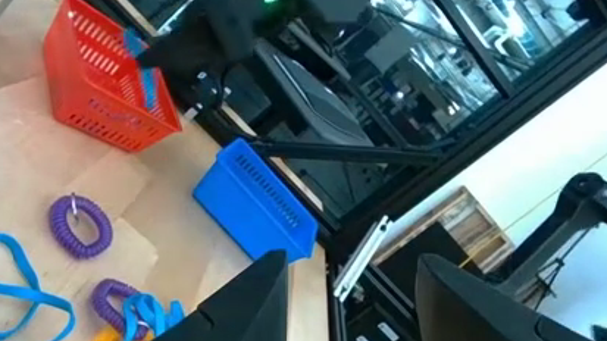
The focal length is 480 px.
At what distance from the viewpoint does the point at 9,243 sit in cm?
31.2

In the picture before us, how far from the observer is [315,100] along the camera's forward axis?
3.946 ft

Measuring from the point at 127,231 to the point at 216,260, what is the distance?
11.7cm

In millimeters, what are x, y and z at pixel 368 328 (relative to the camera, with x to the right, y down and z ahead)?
(112, 273, 809)

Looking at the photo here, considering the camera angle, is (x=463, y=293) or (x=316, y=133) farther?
(x=316, y=133)

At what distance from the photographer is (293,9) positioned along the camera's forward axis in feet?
1.308

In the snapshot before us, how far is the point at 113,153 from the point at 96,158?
0.104ft

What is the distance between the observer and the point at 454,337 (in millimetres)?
82

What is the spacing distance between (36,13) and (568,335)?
25.06 inches

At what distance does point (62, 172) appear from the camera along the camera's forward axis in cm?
40.7

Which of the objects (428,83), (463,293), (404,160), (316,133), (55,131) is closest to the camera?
(463,293)

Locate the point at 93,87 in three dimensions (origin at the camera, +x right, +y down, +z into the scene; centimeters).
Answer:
(-19.0, -7.5, 43.1)

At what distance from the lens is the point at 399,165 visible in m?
0.740

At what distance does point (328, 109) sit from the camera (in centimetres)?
125.6

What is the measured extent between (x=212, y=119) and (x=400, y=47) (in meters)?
2.174

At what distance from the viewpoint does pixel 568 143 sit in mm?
2805

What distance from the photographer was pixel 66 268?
342 millimetres

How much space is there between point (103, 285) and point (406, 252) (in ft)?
10.243

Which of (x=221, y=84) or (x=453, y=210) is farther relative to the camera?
(x=453, y=210)

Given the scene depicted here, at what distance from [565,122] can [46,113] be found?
9.732 feet

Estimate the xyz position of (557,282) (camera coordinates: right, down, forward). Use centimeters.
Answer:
(176.2, 78.0, 324.5)

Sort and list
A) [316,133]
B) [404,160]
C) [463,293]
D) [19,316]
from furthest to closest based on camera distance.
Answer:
[316,133]
[404,160]
[19,316]
[463,293]
